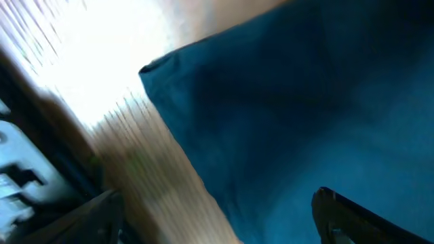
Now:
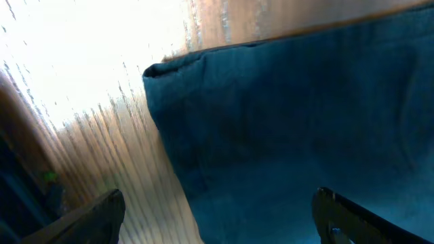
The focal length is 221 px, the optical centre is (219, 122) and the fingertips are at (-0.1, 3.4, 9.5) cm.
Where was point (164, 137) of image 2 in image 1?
[162, 115]
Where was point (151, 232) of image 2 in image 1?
[170, 194]
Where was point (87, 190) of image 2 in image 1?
[120, 167]
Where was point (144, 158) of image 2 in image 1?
[153, 135]
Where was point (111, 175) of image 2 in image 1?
[133, 153]
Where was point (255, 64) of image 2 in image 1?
[211, 52]
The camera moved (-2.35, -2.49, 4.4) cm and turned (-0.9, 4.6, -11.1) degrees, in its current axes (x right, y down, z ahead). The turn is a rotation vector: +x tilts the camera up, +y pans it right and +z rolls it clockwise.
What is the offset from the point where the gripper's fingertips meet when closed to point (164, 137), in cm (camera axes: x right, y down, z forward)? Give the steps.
Same point in image 1: (162, 115)
Lens distortion: small
Without the rotation = (162, 115) rotated by (0.9, -4.6, 11.1) degrees = (146, 98)
Shift in y = 98 − 137 = -39 px
Pixels from centre = 98 − 122 = -24 px
Depth = (focal length × move down − pixels from centre × move ahead) ÷ shift = (221 × (-2.49) − (-24) × 4.4) ÷ (-39) = (-550.29 − (-105.6)) ÷ (-39) = -444.69 ÷ (-39) = 11.4 cm
Right of the camera = (x − centre x) × depth ÷ focal length = (164 − 219) × 11.4 ÷ 221 = -2.8 cm
Down from the camera = (y − centre y) × depth ÷ focal length = (137 − 122) × 11.4 ÷ 221 = 0.8 cm
From the fingertips = (right, down, depth) − fingertips = (-2.8, 0.8, 11.4) − (-0.1, 3.4, 9.5) = (-2.7, -2.6, 1.9) cm
Between the fingers? no
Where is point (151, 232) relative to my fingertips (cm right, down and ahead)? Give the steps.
Same point in image 1: (170, 194)
Lens distortion: small
Without the rotation = (170, 194) rotated by (0.9, -4.6, 11.1) degrees = (138, 179)
Shift in y = 179 − 232 = -53 px
Pixels from centre = 179 − 122 = 57 px
Depth = (focal length × move down − pixels from centre × move ahead) ÷ shift = (221 × (-2.49) − 57 × 4.4) ÷ (-53) = (-550.29 − 250.8) ÷ (-53) = -801.09 ÷ (-53) = 15.1 cm
Right of the camera = (x − centre x) × depth ÷ focal length = (151 − 219) × 15.1 ÷ 221 = -4.6 cm
Down from the camera = (y − centre y) × depth ÷ focal length = (232 − 122) × 15.1 ÷ 221 = 7.5 cm
From the fingertips = (right, down, depth) − fingertips = (-4.6, 7.5, 15.1) − (-0.1, 3.4, 9.5) = (-4.5, 4.1, 5.6) cm
Between the fingers? no
